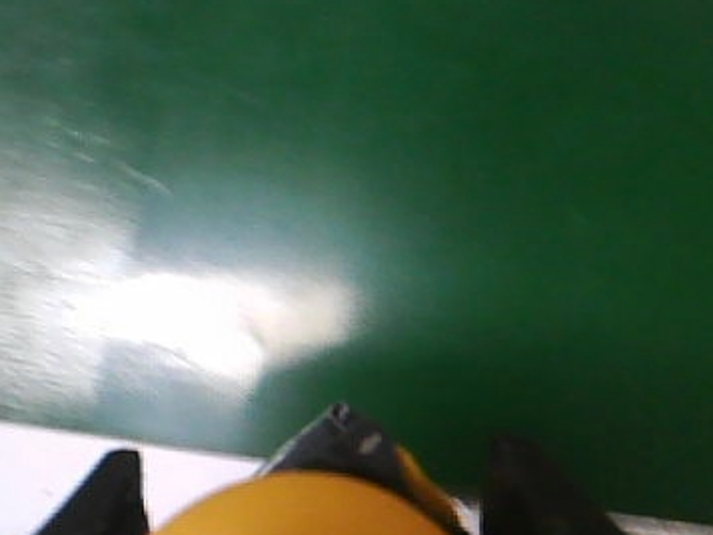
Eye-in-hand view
Question: Let me know the depth of the spot at pixel <528, 0>.
Answer: 24.5 cm.

Question: Let me know the depth of the spot at pixel <660, 206>.
Answer: 24.2 cm.

Question: Let me know the depth of the spot at pixel <14, 10>.
Answer: 24.1 cm.

Question: Let me know the depth of the spot at pixel <284, 308>.
Answer: 23.7 cm.

Question: Let me know the depth of the spot at pixel <496, 256>.
Answer: 24.0 cm.

Question: Let me know the depth of the spot at pixel <502, 102>.
Answer: 24.3 cm.

